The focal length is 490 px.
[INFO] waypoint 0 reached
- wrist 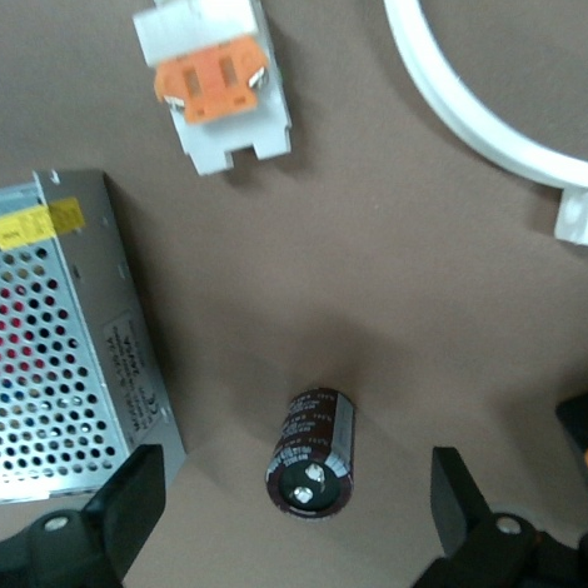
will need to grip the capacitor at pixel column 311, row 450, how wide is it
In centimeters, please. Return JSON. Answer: {"estimate_cm": 2.8}
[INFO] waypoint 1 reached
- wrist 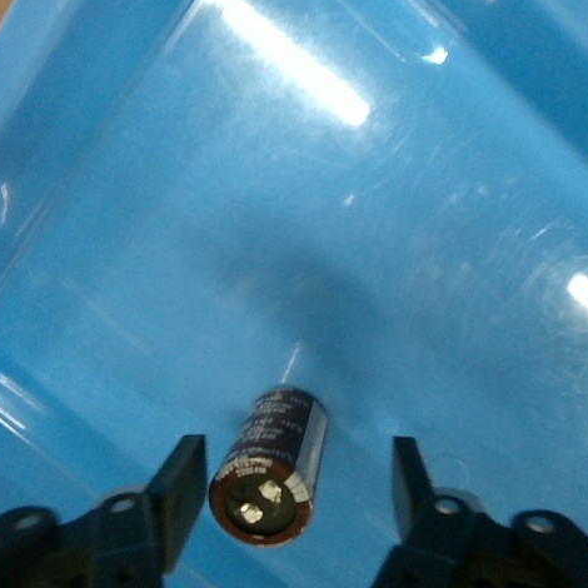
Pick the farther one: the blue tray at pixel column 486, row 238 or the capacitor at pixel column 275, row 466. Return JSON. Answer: {"estimate": "blue tray"}
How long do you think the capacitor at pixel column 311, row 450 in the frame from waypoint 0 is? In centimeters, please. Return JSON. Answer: {"estimate_cm": 4.9}
